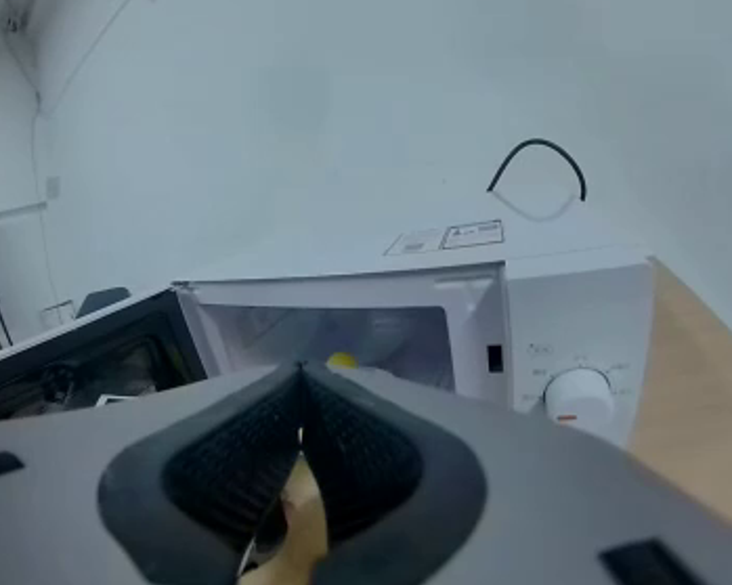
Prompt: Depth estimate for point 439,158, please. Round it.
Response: around 65 cm

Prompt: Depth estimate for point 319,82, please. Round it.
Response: around 64 cm

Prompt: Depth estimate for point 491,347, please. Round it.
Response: around 22 cm

